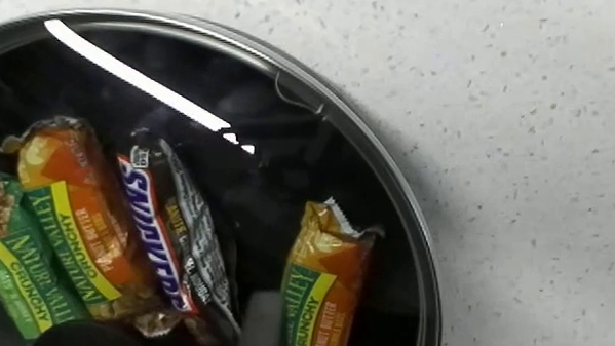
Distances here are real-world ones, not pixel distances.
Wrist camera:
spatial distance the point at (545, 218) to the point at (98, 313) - 9 inches
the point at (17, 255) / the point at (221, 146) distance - 5 inches
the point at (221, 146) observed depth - 15 inches
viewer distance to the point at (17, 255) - 15 inches
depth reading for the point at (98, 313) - 16 inches
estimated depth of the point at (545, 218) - 15 inches
